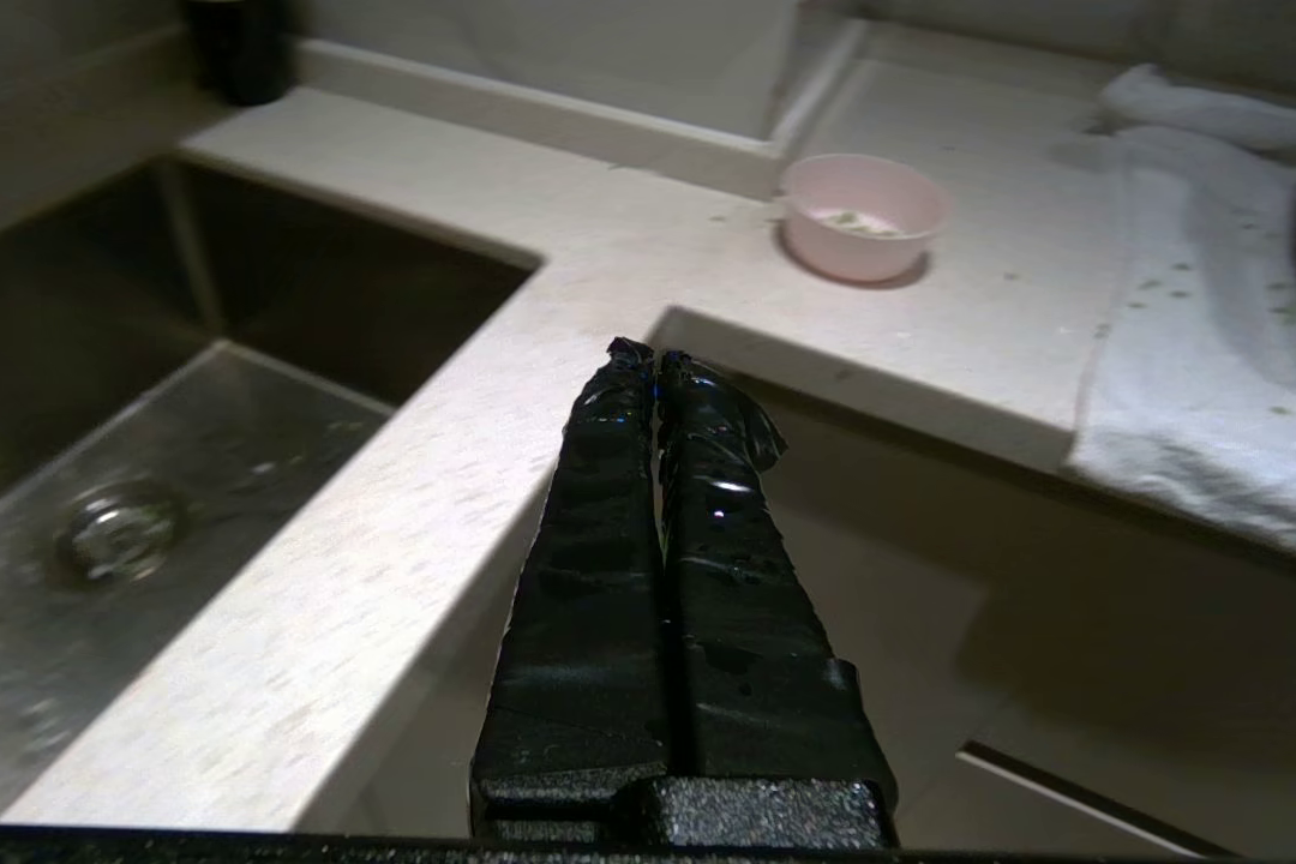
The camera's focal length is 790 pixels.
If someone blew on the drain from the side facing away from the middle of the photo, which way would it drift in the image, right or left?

right

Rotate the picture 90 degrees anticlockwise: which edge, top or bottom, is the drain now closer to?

bottom

